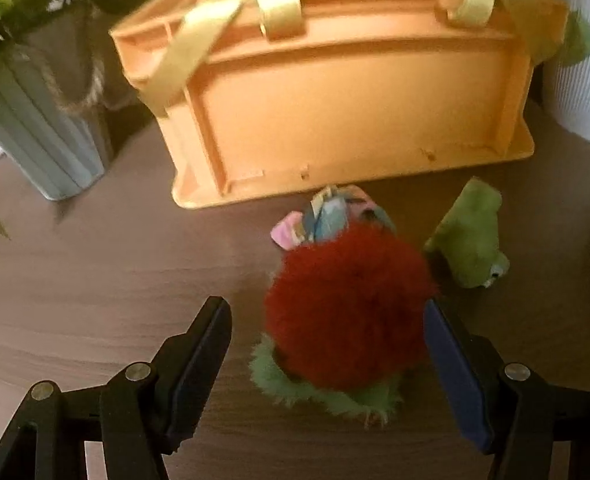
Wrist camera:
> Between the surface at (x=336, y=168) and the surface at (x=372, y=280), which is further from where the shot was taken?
the surface at (x=336, y=168)
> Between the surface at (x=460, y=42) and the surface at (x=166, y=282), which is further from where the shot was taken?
the surface at (x=166, y=282)
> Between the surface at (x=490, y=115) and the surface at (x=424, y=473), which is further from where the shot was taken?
the surface at (x=490, y=115)
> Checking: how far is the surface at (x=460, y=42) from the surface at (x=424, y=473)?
23.2 cm
